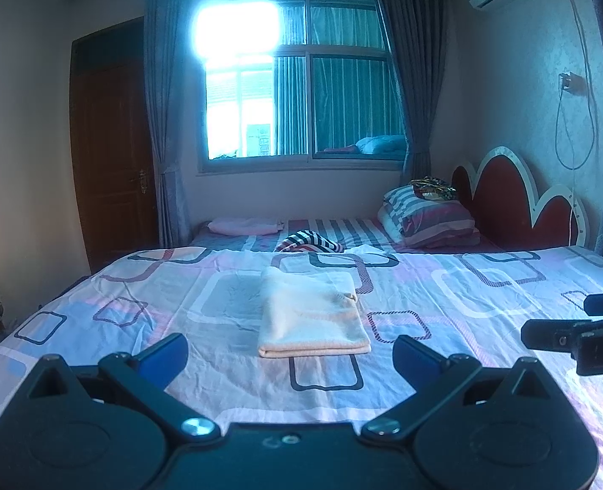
Which lies at a shorter distance from the camera: the striped cloth at (310, 242) or the pink cloth at (243, 227)?
=> striped cloth
How far is the spot at (452, 135) from where the picture was taken (meters)?
=> 2.166
I want to know how far the patterned bedsheet at (469, 296) is from the camera. (in meters)
=> 0.642
How far from the camera would you say the red headboard at (511, 203) is (meters)?
=> 1.500
How far back from the lens is the spot at (250, 311) (meters)?
=> 0.606
Is the gap between the camera and the spot at (92, 39) smaller than 1 meter?
=> nope
How far away does the spot at (303, 267) sit from the point where this was shot (meters)?
=> 0.828
